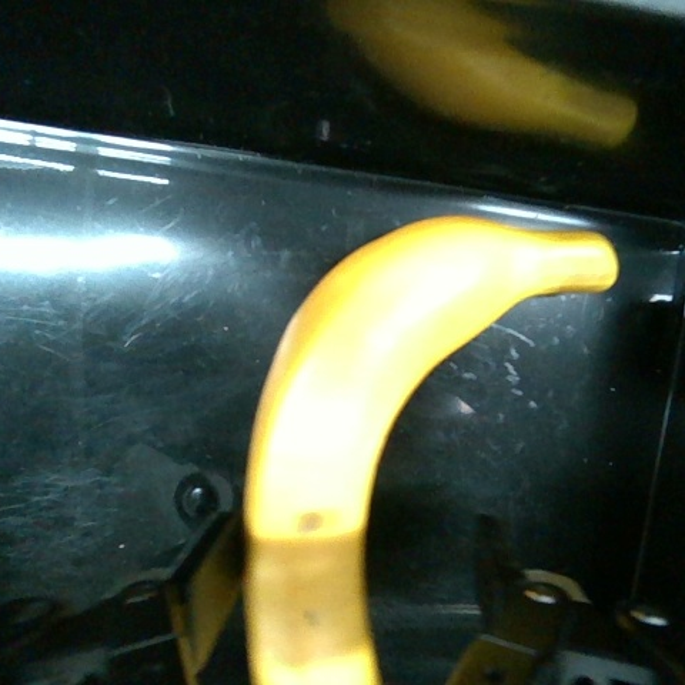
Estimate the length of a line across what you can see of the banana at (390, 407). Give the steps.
Actual size ≈ 13.2 cm
Endpoints: (249, 650), (499, 222)
Apparent size = √((499 - 249)² + (650 - 222)²) = 496 px
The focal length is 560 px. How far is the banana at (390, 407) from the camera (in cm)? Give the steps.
Depth = focal length · actual size / apparent size = 560 · 13.2 / 496 = 14.9 cm
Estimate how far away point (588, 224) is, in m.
0.18
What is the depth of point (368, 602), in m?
0.18
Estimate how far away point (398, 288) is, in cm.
14.2
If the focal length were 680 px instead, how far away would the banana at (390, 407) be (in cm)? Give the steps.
Depth = focal length · actual size / apparent size = 680 · 13.2 / 496 = 18.1 cm
